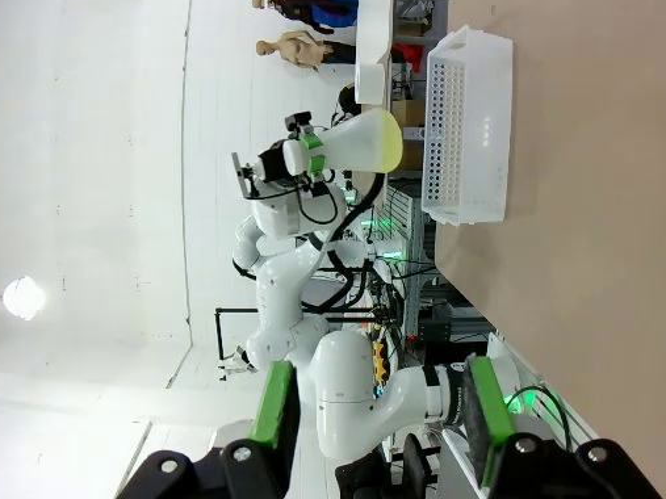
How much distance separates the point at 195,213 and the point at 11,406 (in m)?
2.663

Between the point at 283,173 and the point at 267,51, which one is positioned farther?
the point at 267,51

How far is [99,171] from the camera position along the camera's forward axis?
4475mm

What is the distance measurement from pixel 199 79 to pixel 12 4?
2.508 meters

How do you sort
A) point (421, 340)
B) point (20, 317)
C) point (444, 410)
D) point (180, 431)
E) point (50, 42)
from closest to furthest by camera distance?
point (444, 410) → point (421, 340) → point (180, 431) → point (50, 42) → point (20, 317)

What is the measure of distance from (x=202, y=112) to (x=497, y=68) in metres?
4.324

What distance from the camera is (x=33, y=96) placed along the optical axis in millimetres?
4194

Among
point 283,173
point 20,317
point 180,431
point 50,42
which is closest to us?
point 283,173

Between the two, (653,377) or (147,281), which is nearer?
(653,377)

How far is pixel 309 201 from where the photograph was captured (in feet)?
2.722

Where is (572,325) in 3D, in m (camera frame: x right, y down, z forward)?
(0.262, 0.083, 0.471)

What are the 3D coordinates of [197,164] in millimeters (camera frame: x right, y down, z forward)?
(-1381, -860, 4646)

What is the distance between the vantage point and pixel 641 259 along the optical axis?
357 millimetres

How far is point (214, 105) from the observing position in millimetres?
4538

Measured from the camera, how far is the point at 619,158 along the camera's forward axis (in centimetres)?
38.9

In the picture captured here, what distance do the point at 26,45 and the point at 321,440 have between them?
208.00 inches

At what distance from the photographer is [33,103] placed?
421.0 cm

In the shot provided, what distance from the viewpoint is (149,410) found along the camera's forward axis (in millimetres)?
3759

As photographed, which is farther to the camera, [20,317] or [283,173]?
[20,317]

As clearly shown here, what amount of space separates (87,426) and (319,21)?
13.610 ft

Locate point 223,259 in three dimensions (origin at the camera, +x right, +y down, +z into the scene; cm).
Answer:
(-116.1, 10.2, 495.5)

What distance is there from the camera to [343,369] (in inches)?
32.62

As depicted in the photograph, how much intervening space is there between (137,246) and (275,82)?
222.0 centimetres
